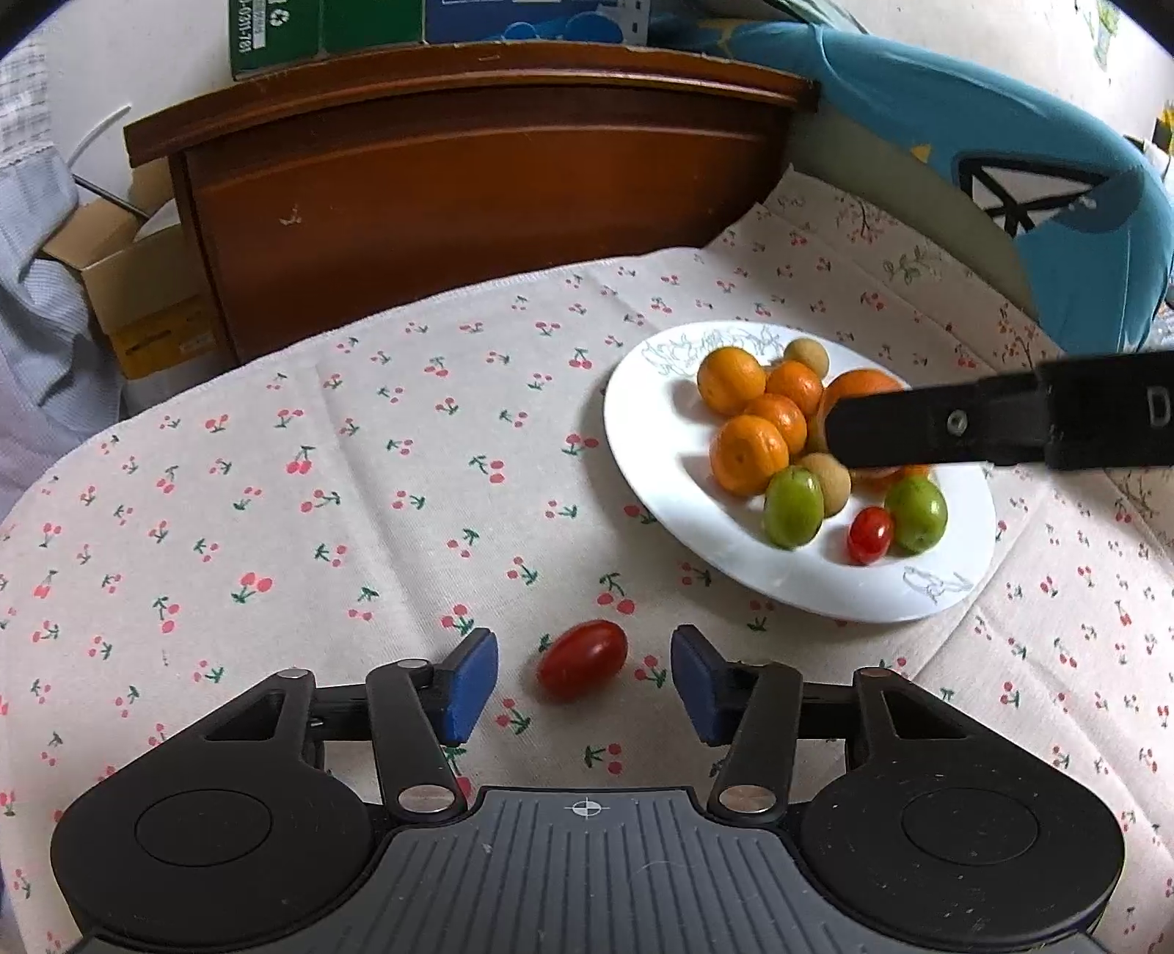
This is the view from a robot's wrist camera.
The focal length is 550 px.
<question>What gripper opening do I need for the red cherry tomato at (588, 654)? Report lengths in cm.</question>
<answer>About 2.0 centimeters</answer>
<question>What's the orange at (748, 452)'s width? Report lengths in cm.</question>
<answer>About 2.8 centimeters</answer>
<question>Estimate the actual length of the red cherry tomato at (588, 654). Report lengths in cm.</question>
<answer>About 3.1 centimeters</answer>
